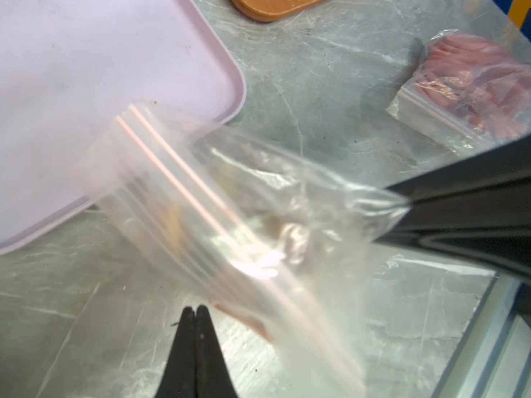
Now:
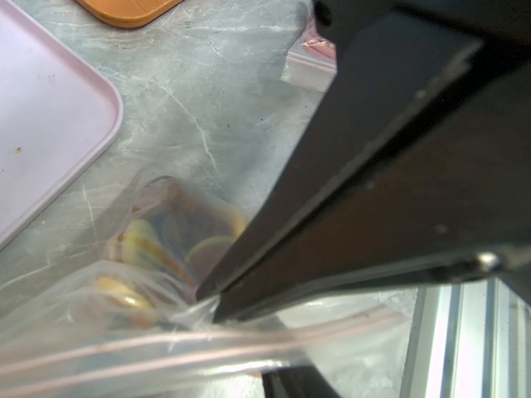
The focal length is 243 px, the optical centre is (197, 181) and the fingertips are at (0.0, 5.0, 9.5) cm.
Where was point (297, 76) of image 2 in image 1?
[405, 113]
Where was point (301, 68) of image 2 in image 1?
[410, 106]
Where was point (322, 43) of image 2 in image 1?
[437, 89]
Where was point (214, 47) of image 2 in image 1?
[327, 60]
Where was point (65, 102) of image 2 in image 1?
[196, 73]
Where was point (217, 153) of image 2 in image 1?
[309, 159]
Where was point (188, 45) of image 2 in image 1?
[304, 52]
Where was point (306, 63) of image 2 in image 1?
[416, 103]
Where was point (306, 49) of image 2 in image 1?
[418, 89]
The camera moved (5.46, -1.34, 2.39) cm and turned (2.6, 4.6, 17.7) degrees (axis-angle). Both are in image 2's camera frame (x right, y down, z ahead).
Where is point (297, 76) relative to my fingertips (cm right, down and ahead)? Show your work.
Same point in image 1: (405, 113)
Lens distortion: small
Corrected for the turn = (405, 113) rotated by (-2.6, -4.6, -17.7) degrees = (345, 76)
Disparity in x = 345 - 297 = 48 px
Pixels from centre = 345 - 197 = 148 px
Depth = (focal length · move right - pixels from centre · move ahead) / disparity = (243 · 5.46 - 148 · 2.39) / 48 = (1326.78 - 353.72) / 48 = 973.06 / 48 = 20.3 cm
Right of the camera ≈ 8.4 cm
Down from the camera ≈ -8.2 cm
From the fingertips = (right, down, depth) - fingertips = (8.4, -8.2, 20.3) - (0.0, 5.0, 9.5) = (8.4, -13.2, 10.8) cm
Would closing now pinch that exact spot? no
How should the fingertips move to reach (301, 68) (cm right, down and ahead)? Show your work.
Same point in image 1: (410, 106)
Lens distortion: small
Corrected for the turn = (410, 106) rotated by (-2.6, -4.6, -17.7) degrees = (347, 68)
Disparity in x = 347 - 301 = 46 px
Pixels from centre = 347 - 197 = 150 px
Depth = (focal length · move right - pixels from centre · move ahead) / disparity = (243 · 5.46 - 150 · 2.39) / 46 = (1326.78 - 358.5) / 46 = 968.28 / 46 = 21.0 cm
Right of the camera ≈ 9.1 cm
Down from the camera ≈ -9.3 cm
From the fingertips = (right, down, depth) - fingertips = (9.1, -9.3, 21.0) - (0.0, 5.0, 9.5) = (9.1, -14.3, 11.5) cm
Would closing now pinch that exact spot? no
